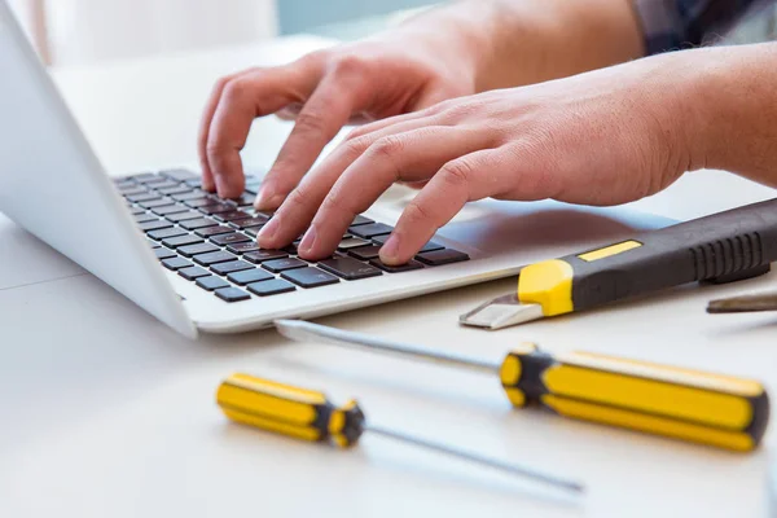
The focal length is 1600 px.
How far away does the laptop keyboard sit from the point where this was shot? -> The laptop keyboard has a depth from the camera of 85.4 cm.
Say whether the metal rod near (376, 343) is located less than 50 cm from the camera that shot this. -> No.
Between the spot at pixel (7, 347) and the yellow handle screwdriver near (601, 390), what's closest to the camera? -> Of the spot at pixel (7, 347) and the yellow handle screwdriver near (601, 390), the one in front from the camera's view is the yellow handle screwdriver near (601, 390).
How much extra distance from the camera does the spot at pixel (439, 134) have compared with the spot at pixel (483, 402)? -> Compared with the spot at pixel (483, 402), the spot at pixel (439, 134) is farther from the lens by 19.1 cm.
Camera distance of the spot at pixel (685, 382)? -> The scene depth at the spot at pixel (685, 382) is 61.4 cm.
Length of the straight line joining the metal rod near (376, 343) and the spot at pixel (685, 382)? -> Taking depth into account, the metal rod near (376, 343) and the spot at pixel (685, 382) are 14.4 cm apart.
